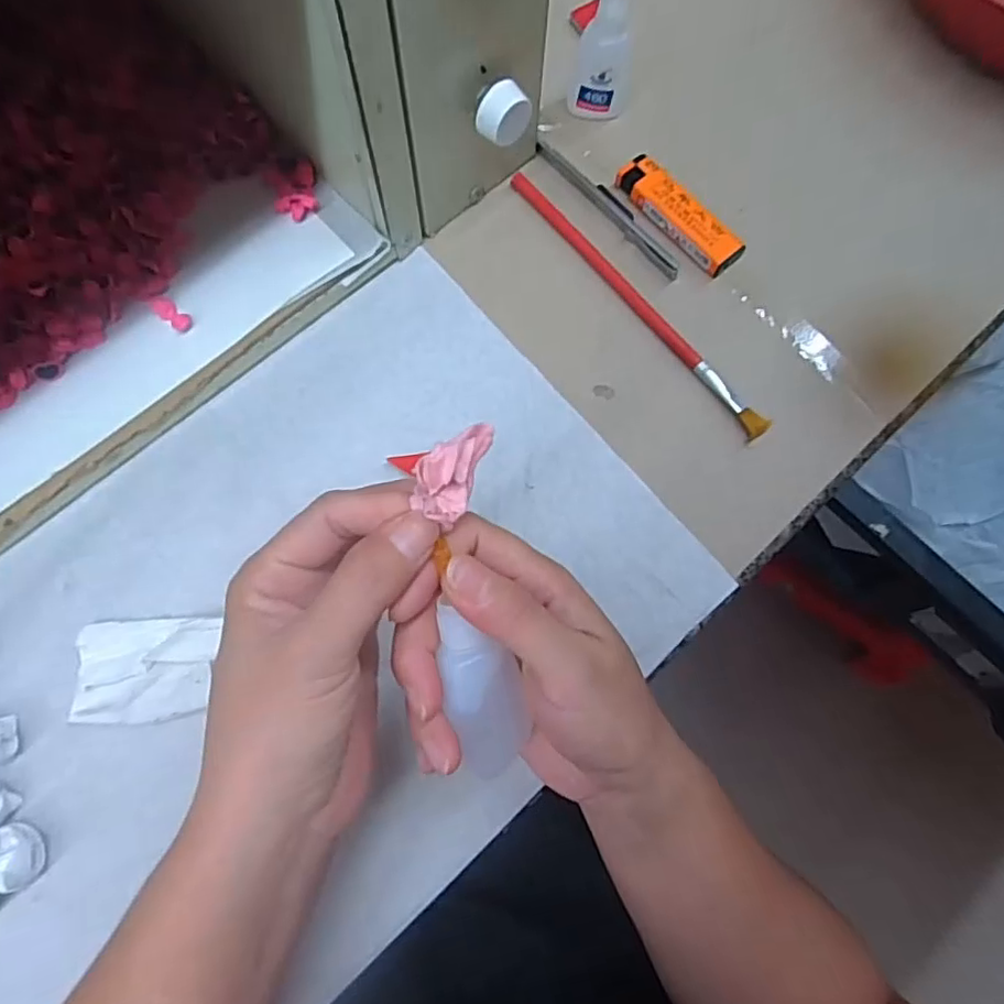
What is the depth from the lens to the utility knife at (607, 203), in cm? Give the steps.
Edges: (542, 141), (678, 273)
Real span parallel to the image plane ≈ 10.6 cm
Span in pixels = √((678 - 542)² + (273 - 141)²) = 190 px
Focal length ≈ 660 px
Distance from the camera = focal length · real span / span in pixels = 660 · 10.6 / 190 = 36.8 cm
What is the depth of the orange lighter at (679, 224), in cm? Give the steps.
Edges: (623, 166), (731, 265)
Real span parallel to the image plane ≈ 8.0 cm
Span in pixels = √((731 - 623)² + (265 - 166)²) = 147 px
Distance from the camera = focal length · real span / span in pixels = 660 · 8.0 / 147 = 35.9 cm
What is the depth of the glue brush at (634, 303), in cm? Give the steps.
Edges: (510, 180), (763, 434)
Real span parallel to the image plane ≈ 19.1 cm
Span in pixels = √((763 - 510)² + (434 - 180)²) = 359 px
Distance from the camera = focal length · real span / span in pixels = 660 · 19.1 / 359 = 35.1 cm
